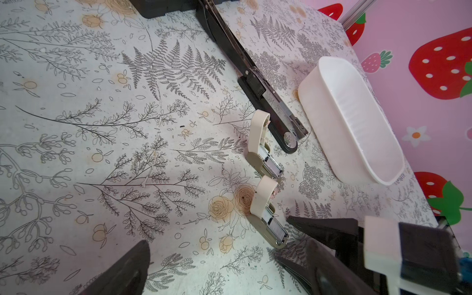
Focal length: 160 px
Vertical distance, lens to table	19.9 cm
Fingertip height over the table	10.3 cm
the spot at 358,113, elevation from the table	3.5 cm
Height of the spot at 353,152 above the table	5.6 cm
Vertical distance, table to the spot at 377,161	3.0 cm
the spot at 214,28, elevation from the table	1.8 cm
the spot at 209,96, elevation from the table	0.0 cm
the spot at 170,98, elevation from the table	0.0 cm
